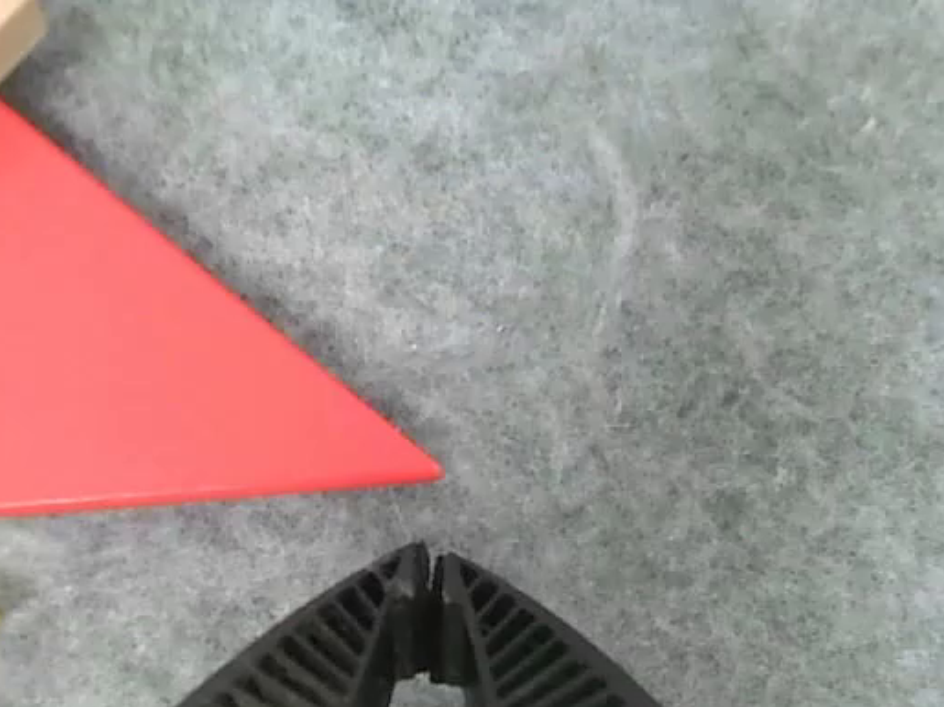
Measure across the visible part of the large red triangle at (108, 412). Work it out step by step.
Real size ≈ 4.4 cm
Endpoints: (23, 514), (217, 282)
Size in the image = √((217 - 23)² + (514 - 282)²) = 302 px
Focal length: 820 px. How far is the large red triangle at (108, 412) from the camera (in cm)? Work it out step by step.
Depth = focal length × real size / size in the image = 820 × 4.4 / 302 = 11.9 cm
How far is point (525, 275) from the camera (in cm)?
14.4
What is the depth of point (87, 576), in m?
0.130
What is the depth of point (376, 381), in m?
0.139
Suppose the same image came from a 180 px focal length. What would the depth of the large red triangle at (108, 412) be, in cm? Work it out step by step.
Depth = focal length × real size / size in the image = 180 × 4.4 / 302 = 2.6 cm
